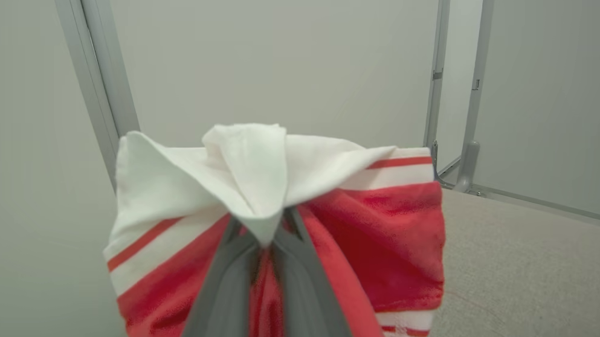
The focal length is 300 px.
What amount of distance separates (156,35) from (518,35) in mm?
951

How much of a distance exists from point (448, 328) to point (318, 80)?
1.892 feet

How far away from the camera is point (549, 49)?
0.835 metres

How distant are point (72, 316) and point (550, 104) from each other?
1.223 metres

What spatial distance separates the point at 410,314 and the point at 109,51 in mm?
489

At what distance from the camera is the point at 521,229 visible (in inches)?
16.25

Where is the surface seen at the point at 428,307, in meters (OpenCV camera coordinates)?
(0.062, 0.067, 0.145)

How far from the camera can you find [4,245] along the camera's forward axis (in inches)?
14.16

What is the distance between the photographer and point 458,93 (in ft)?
3.819

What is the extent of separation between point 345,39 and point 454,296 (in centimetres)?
62.9

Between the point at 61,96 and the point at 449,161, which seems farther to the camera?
the point at 449,161

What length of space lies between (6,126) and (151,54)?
0.726ft

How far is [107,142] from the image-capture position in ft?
1.415

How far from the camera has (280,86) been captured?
25.23 inches

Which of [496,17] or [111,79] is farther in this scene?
[496,17]

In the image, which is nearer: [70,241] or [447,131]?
[70,241]

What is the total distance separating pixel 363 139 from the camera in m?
0.891

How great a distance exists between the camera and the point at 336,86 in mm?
763

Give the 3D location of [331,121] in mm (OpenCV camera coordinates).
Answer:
(80, -122, 781)

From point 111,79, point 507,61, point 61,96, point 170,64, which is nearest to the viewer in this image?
point 61,96

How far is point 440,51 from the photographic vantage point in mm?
1060

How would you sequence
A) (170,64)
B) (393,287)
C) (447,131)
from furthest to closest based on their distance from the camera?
(447,131) → (170,64) → (393,287)

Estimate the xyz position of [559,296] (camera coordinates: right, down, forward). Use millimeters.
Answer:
(255, 126, 298)
